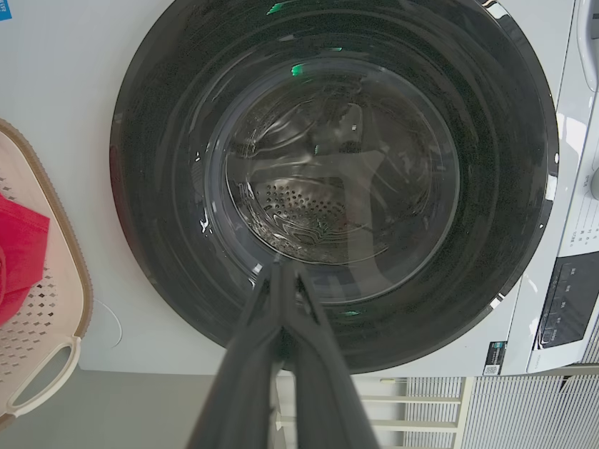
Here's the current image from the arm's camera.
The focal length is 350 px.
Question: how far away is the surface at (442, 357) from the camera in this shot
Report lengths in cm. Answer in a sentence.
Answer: The surface at (442, 357) has a depth from the camera of 46.3 cm.

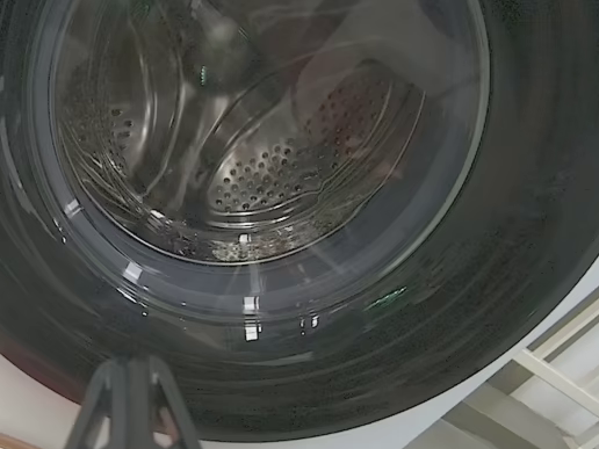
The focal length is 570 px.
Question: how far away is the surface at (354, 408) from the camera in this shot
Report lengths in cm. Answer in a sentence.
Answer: The surface at (354, 408) has a depth from the camera of 41.2 cm.

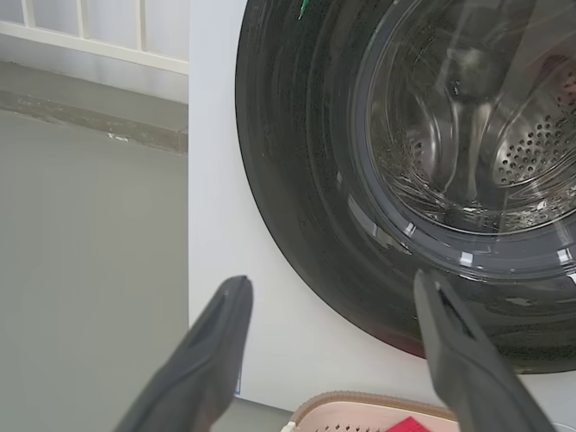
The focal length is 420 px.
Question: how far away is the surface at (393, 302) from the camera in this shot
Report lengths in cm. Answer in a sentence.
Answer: The surface at (393, 302) has a depth from the camera of 37.7 cm.

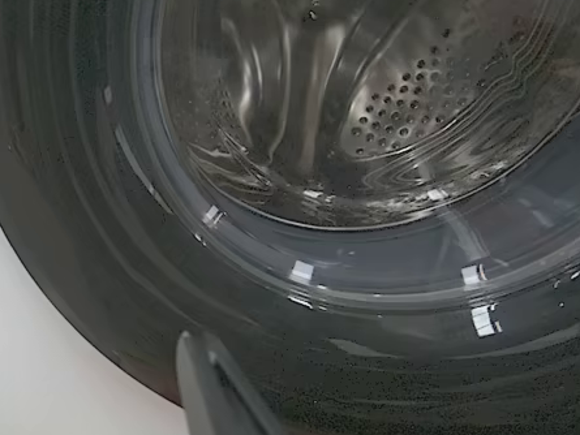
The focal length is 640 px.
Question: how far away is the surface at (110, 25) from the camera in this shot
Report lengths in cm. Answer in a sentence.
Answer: The surface at (110, 25) has a depth from the camera of 32.1 cm.

